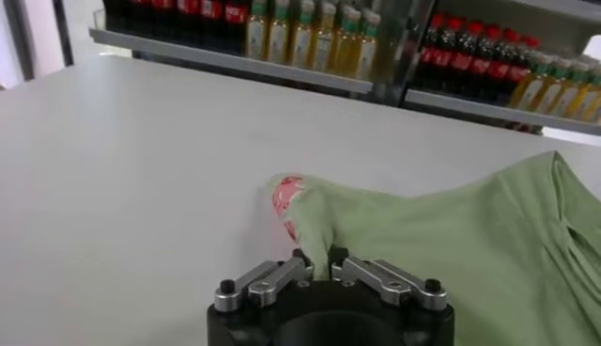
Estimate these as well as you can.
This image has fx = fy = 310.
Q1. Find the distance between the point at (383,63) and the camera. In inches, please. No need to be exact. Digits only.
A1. 39

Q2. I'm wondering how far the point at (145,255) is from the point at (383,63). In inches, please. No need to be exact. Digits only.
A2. 37

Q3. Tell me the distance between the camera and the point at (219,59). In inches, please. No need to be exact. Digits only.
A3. 38

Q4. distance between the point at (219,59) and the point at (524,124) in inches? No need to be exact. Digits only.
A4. 51

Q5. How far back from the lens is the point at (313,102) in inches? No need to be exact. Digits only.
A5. 20

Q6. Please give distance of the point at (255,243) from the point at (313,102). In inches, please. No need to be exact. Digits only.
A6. 13

